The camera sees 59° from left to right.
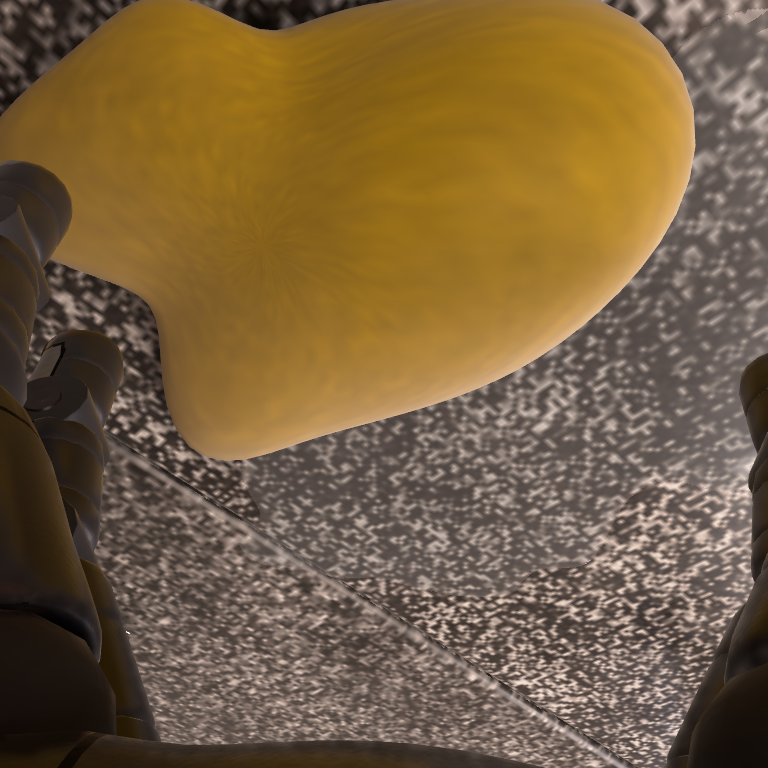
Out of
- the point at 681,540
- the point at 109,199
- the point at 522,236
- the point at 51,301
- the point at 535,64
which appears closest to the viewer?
the point at 535,64

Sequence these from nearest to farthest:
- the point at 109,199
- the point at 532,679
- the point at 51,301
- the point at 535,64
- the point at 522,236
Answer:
the point at 535,64, the point at 522,236, the point at 109,199, the point at 51,301, the point at 532,679

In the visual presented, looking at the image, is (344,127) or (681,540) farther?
(681,540)

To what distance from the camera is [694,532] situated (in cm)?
30.3

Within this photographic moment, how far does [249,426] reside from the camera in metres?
0.24

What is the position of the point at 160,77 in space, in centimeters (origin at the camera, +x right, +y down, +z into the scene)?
(-5.5, -7.5, 16.6)

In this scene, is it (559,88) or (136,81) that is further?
(136,81)

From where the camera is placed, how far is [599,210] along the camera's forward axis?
163 mm

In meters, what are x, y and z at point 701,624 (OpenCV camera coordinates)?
(0.161, 0.122, 0.344)

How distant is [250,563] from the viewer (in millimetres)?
339

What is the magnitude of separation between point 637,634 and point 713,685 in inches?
11.72

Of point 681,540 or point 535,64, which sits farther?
point 681,540

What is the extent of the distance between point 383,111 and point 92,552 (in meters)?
0.11

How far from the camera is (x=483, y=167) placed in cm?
15.7

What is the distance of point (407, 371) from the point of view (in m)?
0.21

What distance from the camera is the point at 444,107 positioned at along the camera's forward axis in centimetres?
15.3

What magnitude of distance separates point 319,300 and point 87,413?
8.0 cm

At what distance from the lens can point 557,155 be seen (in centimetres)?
15.4

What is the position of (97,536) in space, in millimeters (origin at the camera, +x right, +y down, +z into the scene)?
(-48, 25, 113)

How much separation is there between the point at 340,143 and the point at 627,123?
6.6 cm

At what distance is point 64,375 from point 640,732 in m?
0.42

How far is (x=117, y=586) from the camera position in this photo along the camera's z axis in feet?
1.18

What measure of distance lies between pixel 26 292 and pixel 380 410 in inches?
5.62
